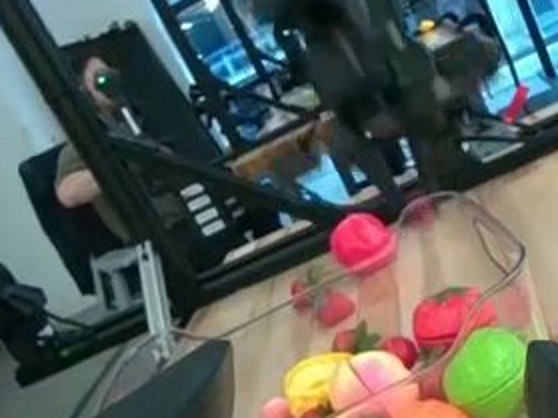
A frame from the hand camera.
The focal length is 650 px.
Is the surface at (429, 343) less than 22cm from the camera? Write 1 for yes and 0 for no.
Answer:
0
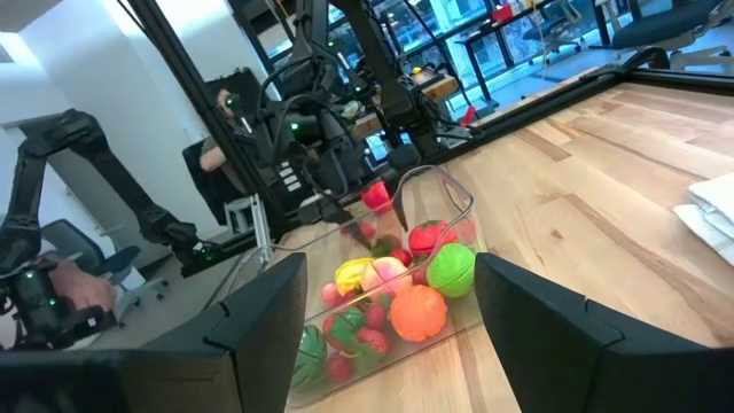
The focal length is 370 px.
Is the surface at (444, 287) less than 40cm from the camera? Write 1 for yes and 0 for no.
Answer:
1
